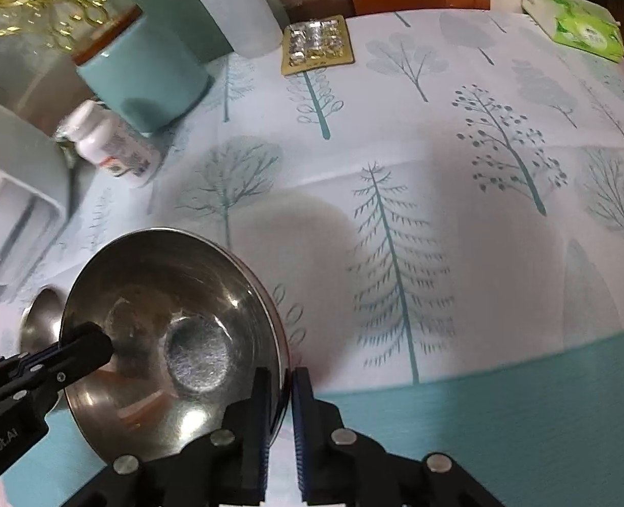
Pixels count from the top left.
What's farther from the viewpoint: pixel <162, 215> or pixel <447, 120>? Answer: pixel <162, 215>
Need depth of pixel <288, 467> from the camera. Report lengths in mm. Answer: 153 millimeters
Is the camera more than 230 millimeters away from pixel <60, 118>? True or false? Answer: true
Guess how far pixel <243, 57> is from the lens. Report lengths in mm. Answer: 314 millimeters
Which is nearest the camera out of pixel <108, 75> and pixel <168, 68>? Answer: pixel <108, 75>
If I drew a straight line from pixel <447, 120> to pixel <60, 118>, how long would it be, in mm? Answer: 589 millimeters
